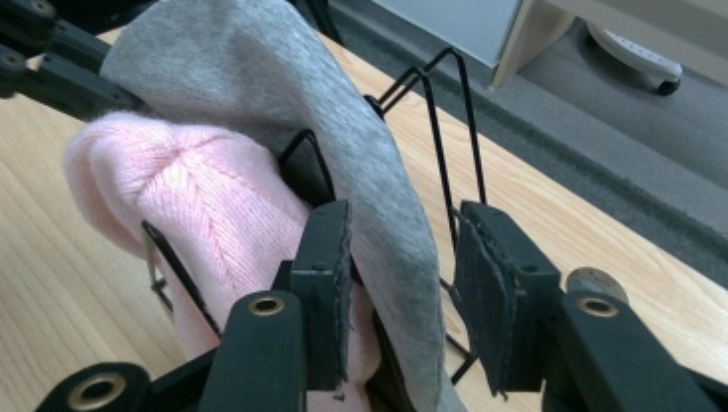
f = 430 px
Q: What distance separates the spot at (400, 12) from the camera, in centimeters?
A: About 155.9 centimeters.
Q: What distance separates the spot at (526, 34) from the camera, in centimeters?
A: About 136.2 centimeters.
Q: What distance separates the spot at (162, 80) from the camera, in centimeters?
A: About 17.5 centimeters.
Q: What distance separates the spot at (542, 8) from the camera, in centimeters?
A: About 133.6 centimeters.
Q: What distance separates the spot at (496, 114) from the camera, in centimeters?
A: About 138.1 centimeters.
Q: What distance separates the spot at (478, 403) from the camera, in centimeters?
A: About 27.6 centimeters.
